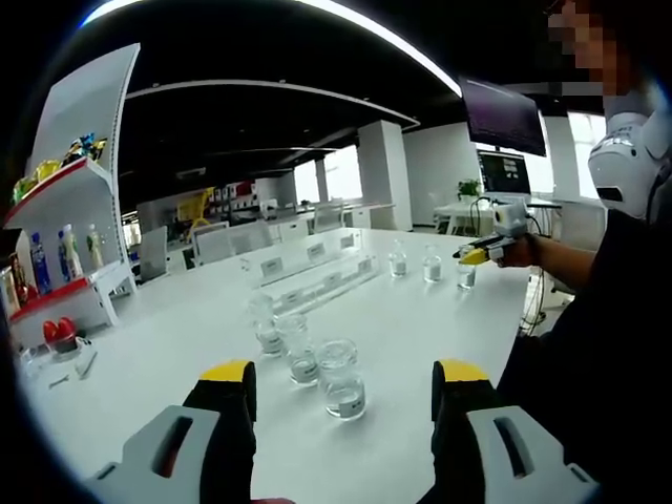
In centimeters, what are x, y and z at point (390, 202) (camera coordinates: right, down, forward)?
(96.1, -107.8, 437.9)

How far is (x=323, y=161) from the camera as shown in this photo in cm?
547.7

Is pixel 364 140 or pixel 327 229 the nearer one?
pixel 327 229

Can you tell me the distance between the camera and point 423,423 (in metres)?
0.168

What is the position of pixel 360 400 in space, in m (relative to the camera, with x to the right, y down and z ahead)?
(0.018, 0.145, 0.186)

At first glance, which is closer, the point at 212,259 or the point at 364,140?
the point at 212,259

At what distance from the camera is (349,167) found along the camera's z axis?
527.0cm

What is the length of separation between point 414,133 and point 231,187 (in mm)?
5016

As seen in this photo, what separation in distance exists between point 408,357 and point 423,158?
17.952 ft

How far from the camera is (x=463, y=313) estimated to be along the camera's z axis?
0.352 meters

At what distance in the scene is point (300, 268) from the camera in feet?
1.629

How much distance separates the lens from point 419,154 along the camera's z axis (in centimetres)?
482.5

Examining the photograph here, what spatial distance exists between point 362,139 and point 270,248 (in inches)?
165.31

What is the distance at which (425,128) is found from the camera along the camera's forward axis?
14.712ft

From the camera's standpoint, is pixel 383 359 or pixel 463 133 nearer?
pixel 383 359

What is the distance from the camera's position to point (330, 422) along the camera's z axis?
18.8 centimetres

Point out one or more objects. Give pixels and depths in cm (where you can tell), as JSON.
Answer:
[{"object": "white counter", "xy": [420, 315], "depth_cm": 37.7}, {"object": "white display shelf", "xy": [64, 240]}, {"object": "clear reagent rack", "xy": [310, 268]}]

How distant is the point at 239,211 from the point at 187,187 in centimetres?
181.7
